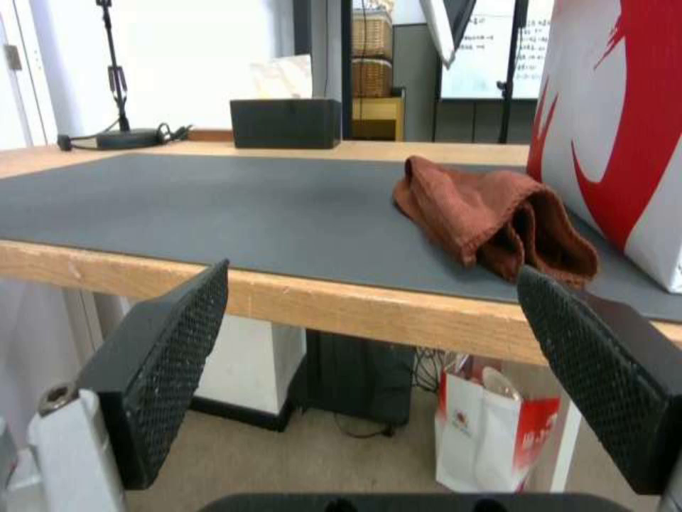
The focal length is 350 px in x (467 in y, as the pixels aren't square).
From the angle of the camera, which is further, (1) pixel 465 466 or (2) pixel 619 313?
(1) pixel 465 466

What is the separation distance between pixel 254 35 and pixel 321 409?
37.37 inches

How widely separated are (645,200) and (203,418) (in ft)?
4.34

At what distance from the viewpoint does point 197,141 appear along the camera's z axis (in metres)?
0.92

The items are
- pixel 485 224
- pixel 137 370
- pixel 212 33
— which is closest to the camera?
pixel 137 370

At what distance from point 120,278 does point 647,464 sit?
359 mm

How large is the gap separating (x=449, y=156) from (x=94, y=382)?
70.0 centimetres

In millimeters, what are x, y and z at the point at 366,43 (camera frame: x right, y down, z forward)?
(147, -981, 2111)

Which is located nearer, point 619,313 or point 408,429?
point 619,313

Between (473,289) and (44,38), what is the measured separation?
1398mm

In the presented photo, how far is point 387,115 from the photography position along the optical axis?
2.21m

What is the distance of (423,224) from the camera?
344 millimetres

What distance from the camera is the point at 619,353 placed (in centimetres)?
8.2

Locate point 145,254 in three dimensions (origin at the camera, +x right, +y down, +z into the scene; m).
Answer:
(-0.182, -0.002, 0.317)

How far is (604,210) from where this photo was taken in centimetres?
28.8

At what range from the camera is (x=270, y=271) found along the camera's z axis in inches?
11.37

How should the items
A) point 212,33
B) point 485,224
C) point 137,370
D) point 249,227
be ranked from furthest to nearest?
1. point 212,33
2. point 249,227
3. point 485,224
4. point 137,370

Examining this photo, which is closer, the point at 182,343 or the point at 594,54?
the point at 182,343

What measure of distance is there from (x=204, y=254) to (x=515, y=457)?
3.142 ft

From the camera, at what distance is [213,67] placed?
1.03 metres

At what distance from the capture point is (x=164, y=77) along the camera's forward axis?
1085 millimetres

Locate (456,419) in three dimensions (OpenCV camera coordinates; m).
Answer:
(0.330, 0.352, 1.006)

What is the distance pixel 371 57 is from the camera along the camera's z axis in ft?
7.02
